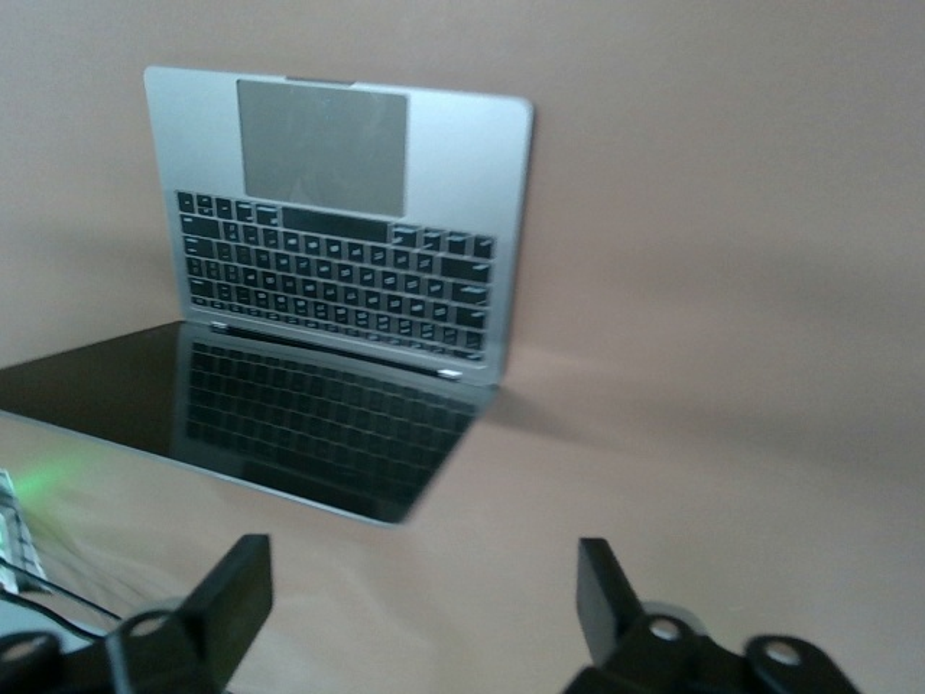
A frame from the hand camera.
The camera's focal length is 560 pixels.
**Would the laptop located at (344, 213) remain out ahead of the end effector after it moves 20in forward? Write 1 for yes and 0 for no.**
0

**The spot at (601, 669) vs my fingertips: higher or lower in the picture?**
lower

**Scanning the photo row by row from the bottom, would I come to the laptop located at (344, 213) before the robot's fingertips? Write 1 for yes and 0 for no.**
0

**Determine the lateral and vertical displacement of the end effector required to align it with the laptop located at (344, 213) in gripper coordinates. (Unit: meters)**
0.078m to the left and 0.132m up

